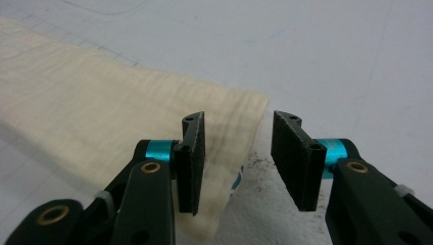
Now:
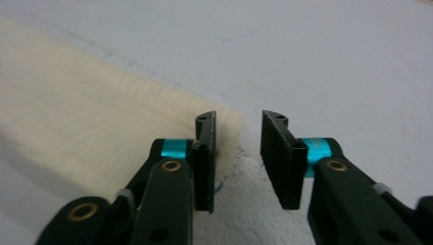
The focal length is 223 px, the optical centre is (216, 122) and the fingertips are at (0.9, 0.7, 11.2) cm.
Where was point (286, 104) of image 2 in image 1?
[317, 107]
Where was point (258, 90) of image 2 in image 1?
[286, 93]
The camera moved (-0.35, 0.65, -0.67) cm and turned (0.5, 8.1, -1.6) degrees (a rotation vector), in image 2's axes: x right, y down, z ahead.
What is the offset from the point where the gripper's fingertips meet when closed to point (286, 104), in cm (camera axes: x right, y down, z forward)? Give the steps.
Match in image 1: (317, 107)
Lens distortion: small
With the camera's turn undone = (317, 107) rotated by (-0.5, -8.1, 1.6) degrees = (281, 112)
Parallax in y = 112 - 104 = 8 px, too small to triangulate
Depth ≈ 15.3 cm
Right of the camera = (x - centre x) * depth / focal length = (286 - 216) * 15.3 / 223 = 4.8 cm
Down from the camera = (y - centre y) * depth / focal length = (104 - 122) * 15.3 / 223 = -1.2 cm
From the fingertips = (right, down, depth) - fingertips = (4.8, -1.2, 15.3) - (0.9, 0.7, 11.2) = (3.9, -1.9, 4.1) cm
Between the fingers? no
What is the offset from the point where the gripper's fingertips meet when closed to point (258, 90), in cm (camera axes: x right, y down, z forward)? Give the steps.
Match in image 1: (286, 93)
Lens distortion: small
With the camera's turn undone = (286, 93) rotated by (-0.5, -8.1, 1.6) degrees = (253, 97)
Parallax in y = 97 - 90 = 7 px, too small to triangulate
Depth ≈ 15.8 cm
Right of the camera = (x - centre x) * depth / focal length = (258 - 216) * 15.8 / 223 = 3.0 cm
Down from the camera = (y - centre y) * depth / focal length = (90 - 122) * 15.8 / 223 = -2.3 cm
From the fingertips = (right, down, depth) - fingertips = (3.0, -2.3, 15.8) - (0.9, 0.7, 11.2) = (2.1, -3.0, 4.6) cm
Between the fingers? no
